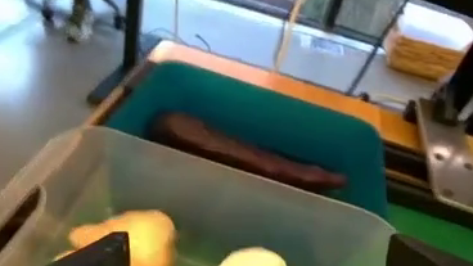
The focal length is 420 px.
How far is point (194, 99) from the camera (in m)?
0.336
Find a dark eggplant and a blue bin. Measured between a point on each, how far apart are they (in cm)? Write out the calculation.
Dark eggplant: pixel (247, 153), depth ≈ 32.1 cm
Blue bin: pixel (252, 104), depth ≈ 32.9 cm
Difference in the image plane ≈ 3.9 cm
Depth difference = 32.9 - 32.1 = 0.8 cm
Distance = √(difference in the image plane² + depth difference²) = √(3.9² + 0.8²) = 4.0 cm
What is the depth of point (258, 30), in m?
2.661
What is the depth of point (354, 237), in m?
0.241
